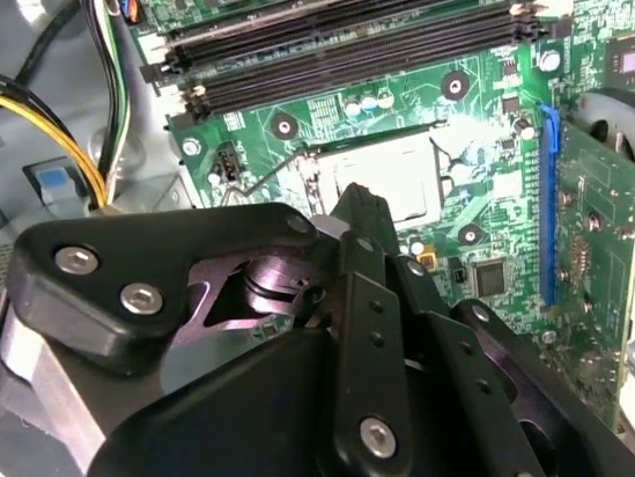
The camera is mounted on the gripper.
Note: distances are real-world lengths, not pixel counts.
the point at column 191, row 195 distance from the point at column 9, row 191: 3.7 in
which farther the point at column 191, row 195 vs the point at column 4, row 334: the point at column 191, row 195
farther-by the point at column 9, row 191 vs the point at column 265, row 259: 4.9 in
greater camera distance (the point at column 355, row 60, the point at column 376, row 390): the point at column 355, row 60
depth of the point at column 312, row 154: 8.1 in
